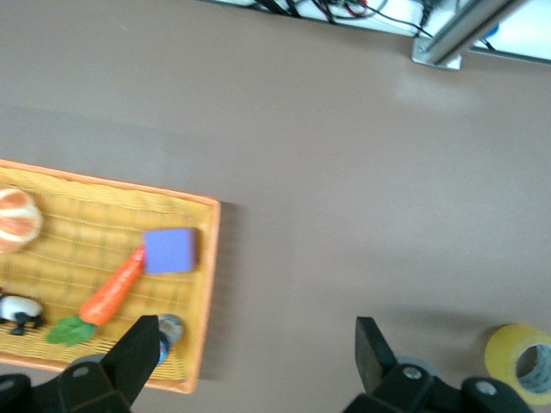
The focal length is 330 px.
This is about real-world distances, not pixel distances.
The Euclidean distance from point (332,54) to point (434,13) measures 7.3 inches.
Between point (8,138) and point (256,214), the distance is 16.4 inches.
The camera depth at point (54,32) is 21.0 inches.
The camera sees point (332,54) at a depth of 21.7 inches.
The depth of point (8,138) is 20.8 inches.
Measured in 3D, the distance from point (54,32) to point (343,195) is 21.1 inches.
In camera coordinates, point (245,237) has a depth of 21.3 inches.
